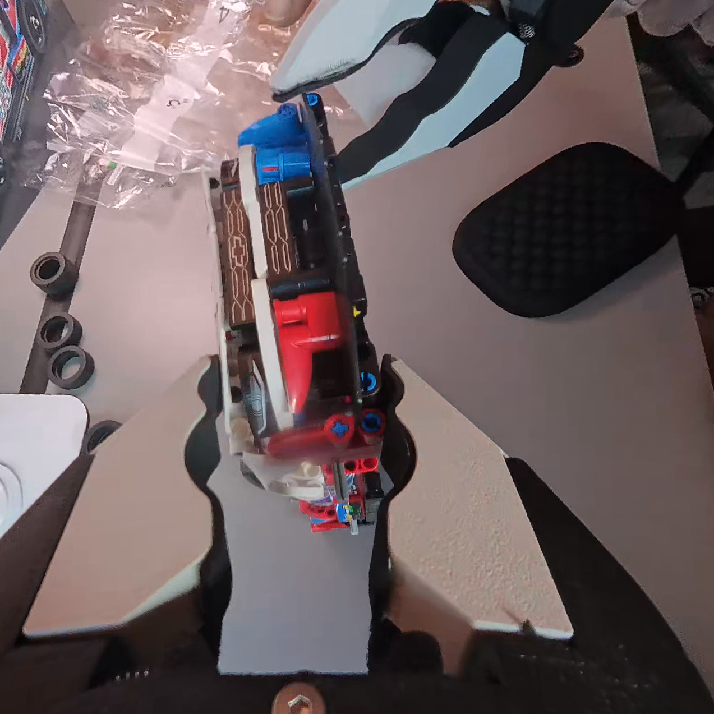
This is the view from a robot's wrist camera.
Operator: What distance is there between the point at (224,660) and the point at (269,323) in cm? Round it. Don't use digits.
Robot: Thirty-two centimetres
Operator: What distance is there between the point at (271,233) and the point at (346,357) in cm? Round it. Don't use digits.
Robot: Four centimetres
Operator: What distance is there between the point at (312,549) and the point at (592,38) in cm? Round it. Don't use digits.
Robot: Sixty centimetres
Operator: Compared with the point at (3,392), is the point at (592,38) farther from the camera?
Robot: Yes
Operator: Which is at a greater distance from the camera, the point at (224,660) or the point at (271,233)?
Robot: The point at (224,660)
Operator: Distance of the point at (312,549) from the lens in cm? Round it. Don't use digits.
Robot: Thirty-four centimetres
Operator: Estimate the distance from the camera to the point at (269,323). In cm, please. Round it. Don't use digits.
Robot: Eleven centimetres
